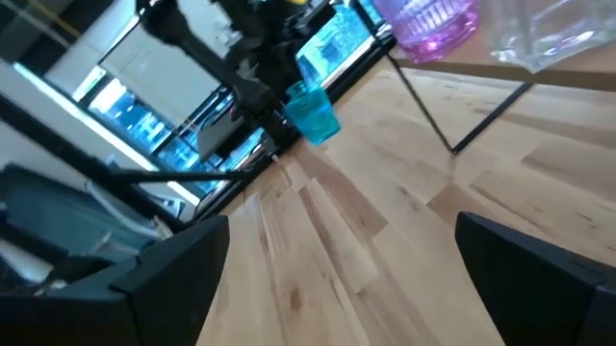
Which direction, left or right, aligns the end effector with the smaller pink bottle vase seen at (433, 24)?
Right
What's the approach-axis offset to the smaller pink bottle vase seen at (433, 24) from the fingertips? Round it.
16 centimeters
Does the hand have to go higher or lower in its camera image to point at the smaller pink bottle vase seen at (433, 24)?
Up
